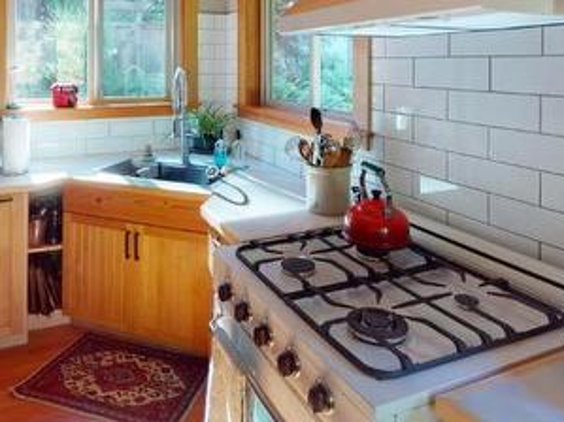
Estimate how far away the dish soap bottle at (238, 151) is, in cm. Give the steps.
Opposite edges: (236, 128), (237, 169)
Real span ≈ 22.9 cm
Span in pixels = √((237 − 236)² + (169 − 128)²) = 41 px
Focal length ≈ 520 px
Depth = focal length × real span ÷ span in pixels = 520 × 22.9 ÷ 41 = 290.4 cm
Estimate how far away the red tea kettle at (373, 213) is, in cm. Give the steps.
Opposite edges: (362, 161), (404, 247)
Real span ≈ 24.9 cm
Span in pixels = √((404 − 362)² + (247 − 161)²) = 96 px
Depth = focal length × real span ÷ span in pixels = 520 × 24.9 ÷ 96 = 134.9 cm
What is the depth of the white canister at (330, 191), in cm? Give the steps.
Opposite edges: (328, 167), (328, 217)
Real span ≈ 17.4 cm
Span in pixels = 217 − 167 = 50 px
Depth = focal length × real span ÷ span in pixels = 520 × 17.4 ÷ 50 = 181.0 cm
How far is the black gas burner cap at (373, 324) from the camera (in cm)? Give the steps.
Opposite edges: (345, 321), (408, 330)
Real span ≈ 12.3 cm
Span in pixels = √((408 − 345)² + (330 − 321)²) = 64 px
Depth = focal length × real span ÷ span in pixels = 520 × 12.3 ÷ 64 = 99.9 cm
